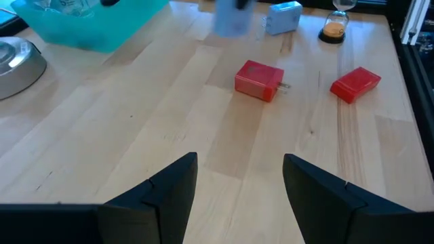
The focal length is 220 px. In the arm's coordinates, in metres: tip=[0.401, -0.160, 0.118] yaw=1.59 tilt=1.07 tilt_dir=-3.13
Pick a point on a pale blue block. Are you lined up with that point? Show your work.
Pale blue block: pixel (283, 16)
Spot straight below the gripper: (228, 233)
Error right in the image ≈ 0.107 m
Error up in the image ≈ 0.345 m
Image right, in the arm's axes = (cos(yaw), sin(yaw)) = (cos(1.59), sin(1.59)) = (-0.019, 1.000)
Image up, in the arm's axes = (-sin(yaw), cos(yaw)) = (-1.000, -0.019)
Move = error right · image right + error up · image up = 0.107 · (-0.019, 1.000) + 0.345 · (-1.000, -0.019) = (-0.347, 0.100) m
Goal = tip + move = (0.401, -0.160) + (-0.347, 0.100) = (0.054, -0.060) m
Distance to move = √((-0.347)² + 0.100²) = 0.361 m
Lined up (within 0.02 m)? 0.361 ≥ 0.02, so no
